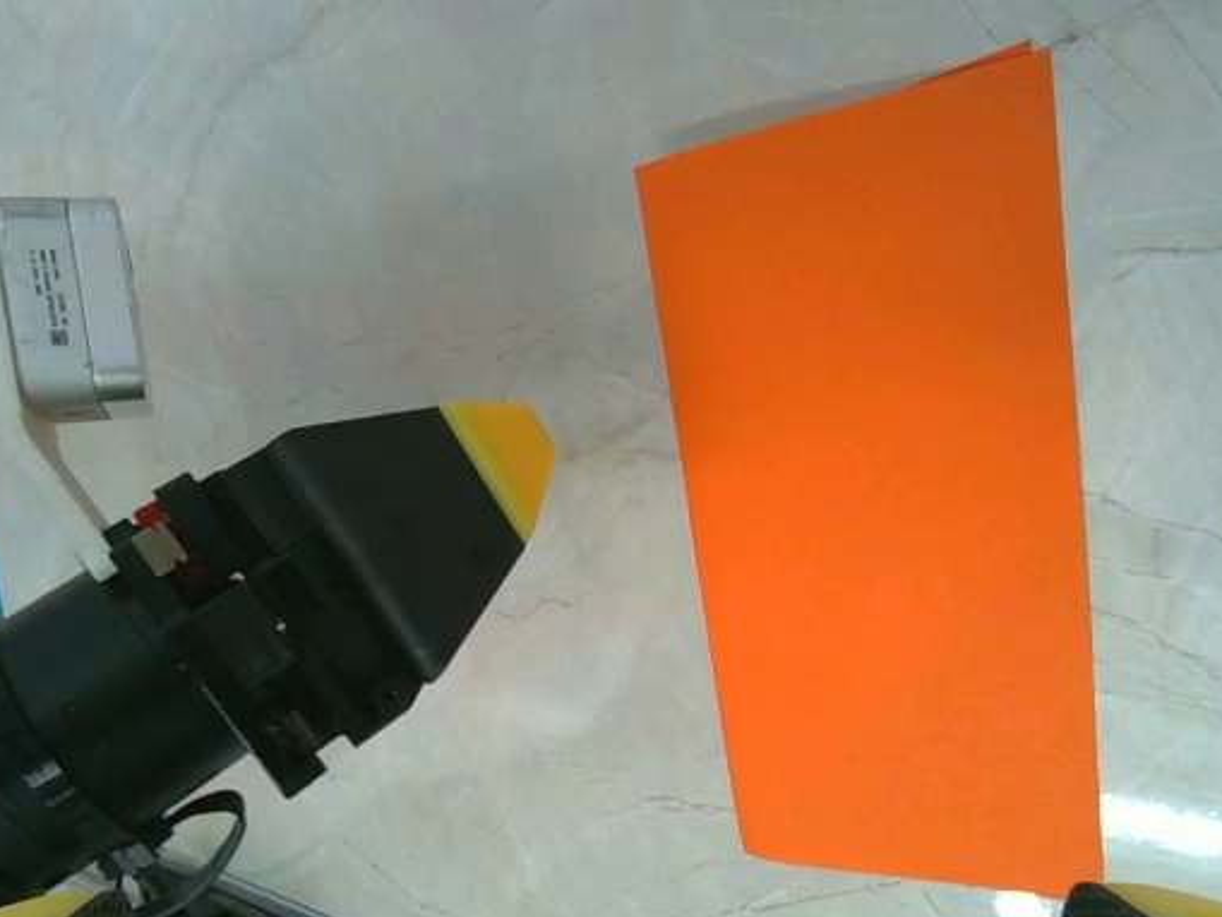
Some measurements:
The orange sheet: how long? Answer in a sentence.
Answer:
That's around 19 centimeters.
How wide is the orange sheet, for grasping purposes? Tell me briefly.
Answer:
Roughly 10 centimeters.
